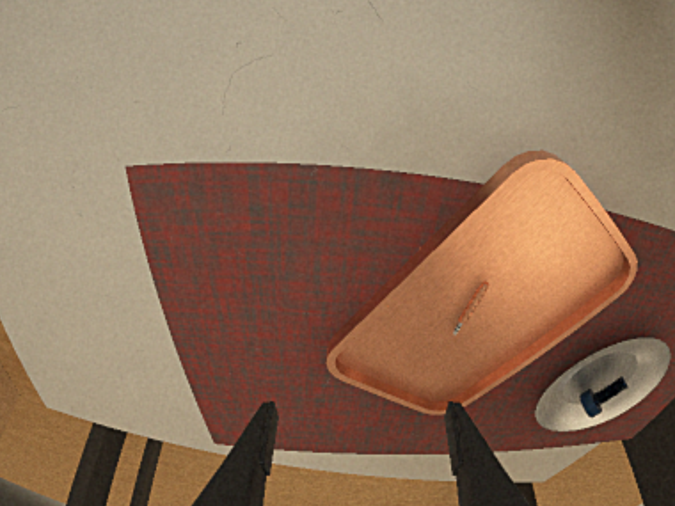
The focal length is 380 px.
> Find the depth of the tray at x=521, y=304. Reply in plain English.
Looking through the camera, the tray at x=521, y=304 is about 266 mm away.
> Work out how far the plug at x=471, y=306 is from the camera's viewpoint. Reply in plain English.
The depth of the plug at x=471, y=306 is 261 mm.
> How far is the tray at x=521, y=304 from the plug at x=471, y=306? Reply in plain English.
The estimated distance from the plug at x=471, y=306 to the tray at x=521, y=304 is 44 mm.
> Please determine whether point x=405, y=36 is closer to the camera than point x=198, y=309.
yes
